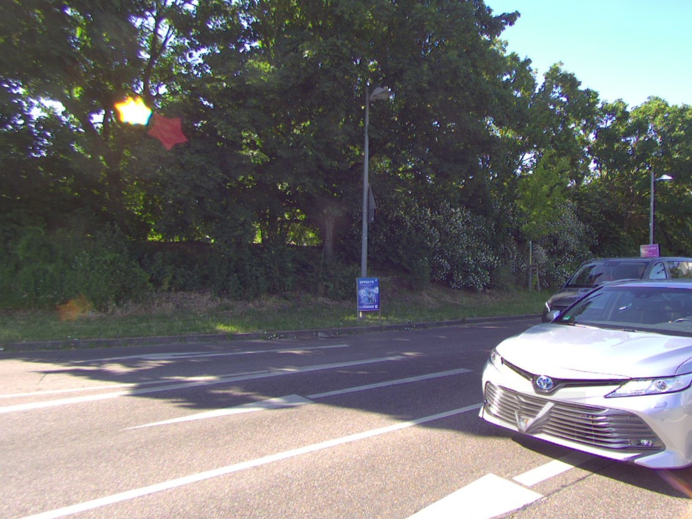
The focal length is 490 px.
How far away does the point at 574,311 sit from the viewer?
17.0 feet

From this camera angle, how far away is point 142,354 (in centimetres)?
885

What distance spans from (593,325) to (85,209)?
1409 cm

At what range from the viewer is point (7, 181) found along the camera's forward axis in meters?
14.9

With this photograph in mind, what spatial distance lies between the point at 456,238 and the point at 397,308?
236 inches

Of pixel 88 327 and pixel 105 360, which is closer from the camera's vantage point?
pixel 105 360

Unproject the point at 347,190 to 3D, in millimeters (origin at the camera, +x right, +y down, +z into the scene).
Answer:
(78, -1958, 14595)

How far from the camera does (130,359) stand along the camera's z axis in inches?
327

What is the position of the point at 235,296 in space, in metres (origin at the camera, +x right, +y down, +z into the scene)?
(-3.15, 1.02, 14.42)

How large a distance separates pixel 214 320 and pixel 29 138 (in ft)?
25.4

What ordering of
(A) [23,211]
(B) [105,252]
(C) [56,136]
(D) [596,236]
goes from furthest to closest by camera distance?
(D) [596,236]
(A) [23,211]
(B) [105,252]
(C) [56,136]

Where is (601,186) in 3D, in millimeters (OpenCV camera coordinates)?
(15805, -4354, 29846)

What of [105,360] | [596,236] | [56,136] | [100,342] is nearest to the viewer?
[105,360]

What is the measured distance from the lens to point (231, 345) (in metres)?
9.97

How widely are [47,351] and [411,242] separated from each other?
43.5 feet

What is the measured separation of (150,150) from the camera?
1181 centimetres

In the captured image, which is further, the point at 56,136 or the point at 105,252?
the point at 105,252

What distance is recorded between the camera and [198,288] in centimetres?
1457

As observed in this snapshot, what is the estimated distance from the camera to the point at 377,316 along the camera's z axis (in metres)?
13.7

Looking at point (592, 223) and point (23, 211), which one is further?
point (592, 223)

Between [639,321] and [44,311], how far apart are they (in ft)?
40.4

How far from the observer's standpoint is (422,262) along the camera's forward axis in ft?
59.6

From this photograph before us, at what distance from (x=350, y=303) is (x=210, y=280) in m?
4.31
